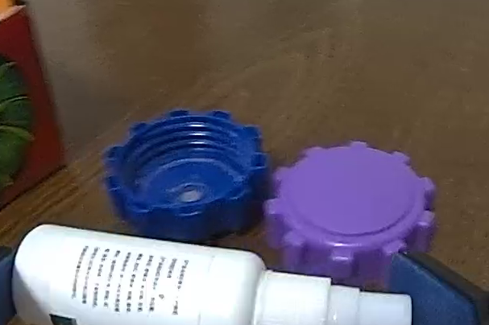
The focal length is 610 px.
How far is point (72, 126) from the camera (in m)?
0.256
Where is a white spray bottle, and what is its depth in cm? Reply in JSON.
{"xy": [167, 299], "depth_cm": 12.5}
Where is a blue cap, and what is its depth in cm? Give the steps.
Location: (184, 187)
Endpoints: (103, 176), (270, 176)
Apparent size = 270 - 103 = 167 px
True size ≈ 5.3 cm
Depth = focal length · true size / apparent size = 610 · 5.3 / 167 = 19.4 cm
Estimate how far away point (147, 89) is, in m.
0.274
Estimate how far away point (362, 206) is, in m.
0.171
